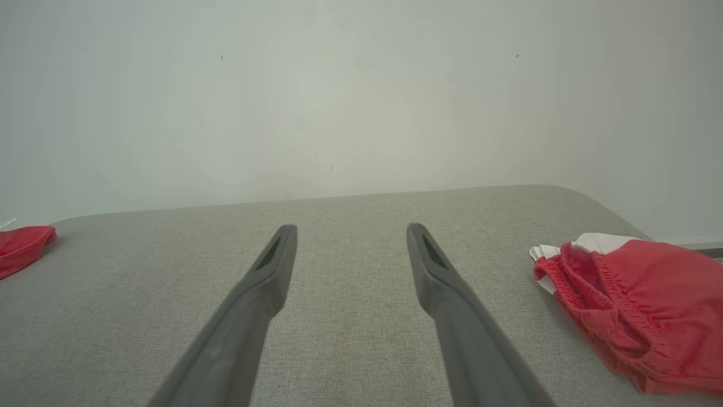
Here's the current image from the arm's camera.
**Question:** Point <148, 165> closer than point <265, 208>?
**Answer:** no

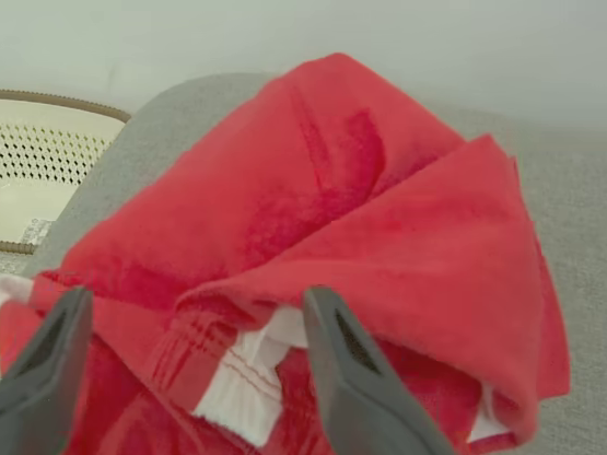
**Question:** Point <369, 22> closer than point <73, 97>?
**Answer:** yes

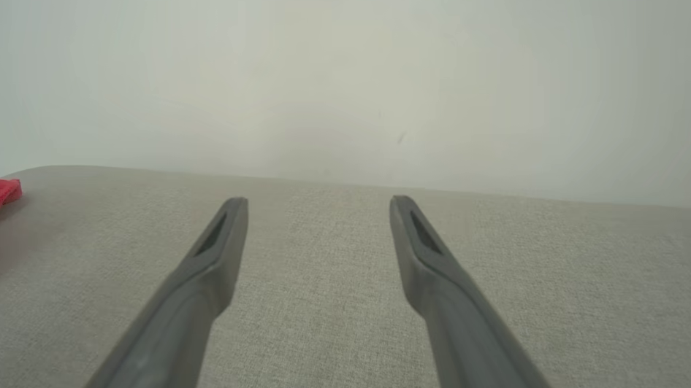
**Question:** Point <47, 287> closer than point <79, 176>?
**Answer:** yes

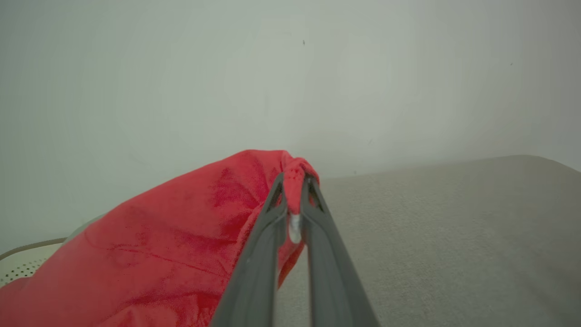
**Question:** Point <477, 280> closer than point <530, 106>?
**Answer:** yes

